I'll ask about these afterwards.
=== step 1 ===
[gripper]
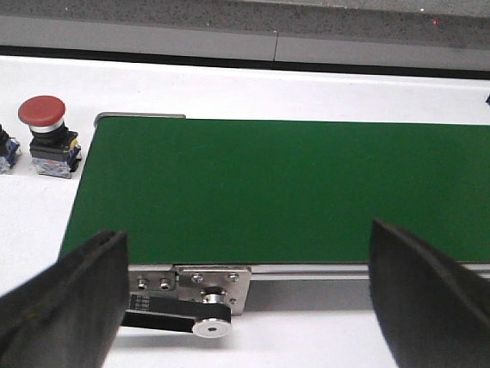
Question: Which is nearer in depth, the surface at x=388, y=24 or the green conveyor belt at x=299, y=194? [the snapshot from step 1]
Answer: That's the green conveyor belt at x=299, y=194.

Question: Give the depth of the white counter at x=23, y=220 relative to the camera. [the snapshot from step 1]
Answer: It's roughly 38.6 cm from the lens.

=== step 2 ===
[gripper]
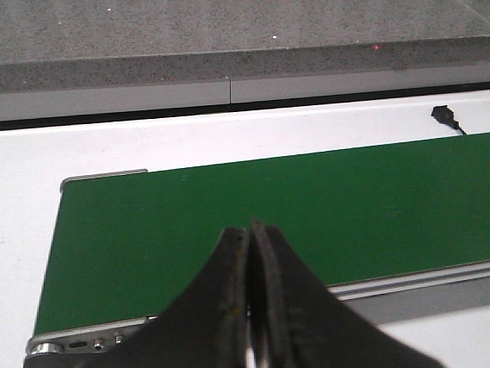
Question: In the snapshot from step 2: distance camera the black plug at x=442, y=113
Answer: Roughly 57.6 cm from the viewpoint.

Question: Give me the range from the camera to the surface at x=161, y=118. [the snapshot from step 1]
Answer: Estimated at 38.3 cm.

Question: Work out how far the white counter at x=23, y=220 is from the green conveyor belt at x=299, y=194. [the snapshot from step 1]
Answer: I get 24.8 cm.

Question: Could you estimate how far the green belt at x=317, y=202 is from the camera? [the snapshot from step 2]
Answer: Estimated at 38.3 cm.

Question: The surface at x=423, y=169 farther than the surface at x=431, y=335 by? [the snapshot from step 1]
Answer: Close to 27.9 cm.

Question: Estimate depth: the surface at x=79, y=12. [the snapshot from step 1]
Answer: Its depth is about 50.3 cm.

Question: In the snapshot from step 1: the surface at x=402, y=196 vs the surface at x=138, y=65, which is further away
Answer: Farther: the surface at x=138, y=65

